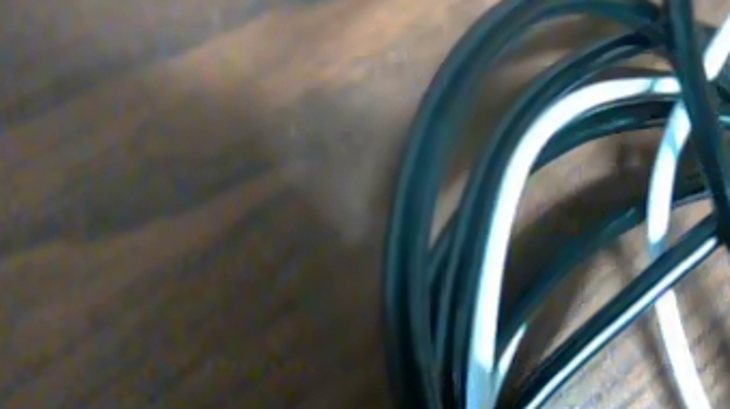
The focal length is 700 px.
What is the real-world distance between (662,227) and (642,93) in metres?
0.021

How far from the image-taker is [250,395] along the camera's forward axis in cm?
9.8

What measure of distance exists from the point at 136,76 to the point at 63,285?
0.098 feet

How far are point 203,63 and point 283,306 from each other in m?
0.037

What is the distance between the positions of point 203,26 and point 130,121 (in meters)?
0.017

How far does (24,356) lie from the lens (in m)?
0.095

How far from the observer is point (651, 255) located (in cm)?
10.2

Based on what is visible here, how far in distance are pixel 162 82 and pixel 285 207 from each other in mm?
24

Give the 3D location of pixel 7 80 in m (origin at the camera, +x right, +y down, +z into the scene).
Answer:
(-0.047, -0.017, 0.099)

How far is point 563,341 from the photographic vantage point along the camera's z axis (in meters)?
0.104

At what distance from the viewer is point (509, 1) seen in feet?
0.337

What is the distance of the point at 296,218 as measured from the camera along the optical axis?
4.03 inches

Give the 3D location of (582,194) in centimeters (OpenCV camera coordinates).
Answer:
(3.5, -0.2, 10.8)

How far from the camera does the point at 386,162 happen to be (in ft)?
0.346

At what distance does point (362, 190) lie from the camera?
104mm

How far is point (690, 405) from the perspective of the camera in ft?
0.334

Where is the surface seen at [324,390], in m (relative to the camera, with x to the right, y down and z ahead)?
(-0.005, 0.026, 0.100)

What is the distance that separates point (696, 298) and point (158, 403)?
82 millimetres
